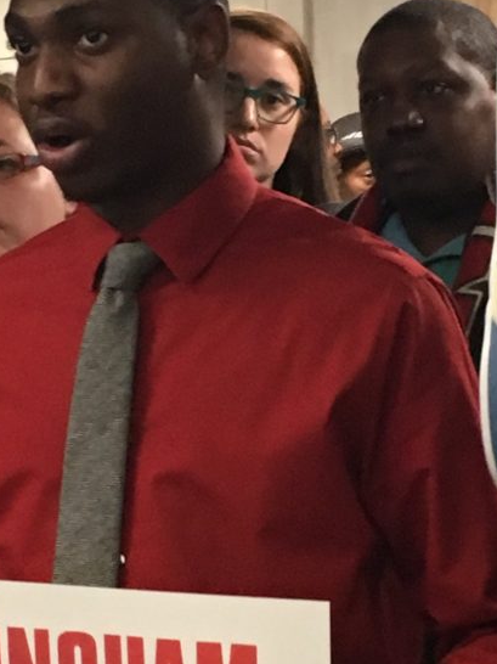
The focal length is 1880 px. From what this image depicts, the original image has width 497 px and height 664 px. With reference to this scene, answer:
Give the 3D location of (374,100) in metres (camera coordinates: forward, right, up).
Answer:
(2.57, 0.17, 0.31)

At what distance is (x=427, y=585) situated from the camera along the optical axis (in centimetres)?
154

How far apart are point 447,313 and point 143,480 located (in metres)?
0.29

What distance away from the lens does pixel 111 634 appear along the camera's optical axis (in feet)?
4.93

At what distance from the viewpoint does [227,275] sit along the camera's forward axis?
163 centimetres

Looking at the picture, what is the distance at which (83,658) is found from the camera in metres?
1.51

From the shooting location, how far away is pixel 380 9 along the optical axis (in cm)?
965

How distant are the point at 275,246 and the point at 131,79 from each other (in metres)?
0.19

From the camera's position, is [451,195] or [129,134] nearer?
[129,134]

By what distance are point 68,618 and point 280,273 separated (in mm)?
345

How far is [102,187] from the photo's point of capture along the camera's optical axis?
1592 millimetres

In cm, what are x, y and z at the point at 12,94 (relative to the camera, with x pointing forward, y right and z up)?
(265, -33, 33)

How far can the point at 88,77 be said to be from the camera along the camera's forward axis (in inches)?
61.8

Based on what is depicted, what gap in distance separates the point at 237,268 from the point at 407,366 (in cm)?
19

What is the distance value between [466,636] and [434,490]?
5.3 inches

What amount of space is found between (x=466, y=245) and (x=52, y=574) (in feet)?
3.33

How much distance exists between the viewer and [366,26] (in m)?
9.63

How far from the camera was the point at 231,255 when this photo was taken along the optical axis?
1638mm

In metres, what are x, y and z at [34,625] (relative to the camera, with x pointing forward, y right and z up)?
(1.53, -0.18, -0.24)

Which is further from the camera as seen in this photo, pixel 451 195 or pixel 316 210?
pixel 451 195

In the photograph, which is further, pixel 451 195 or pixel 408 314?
pixel 451 195
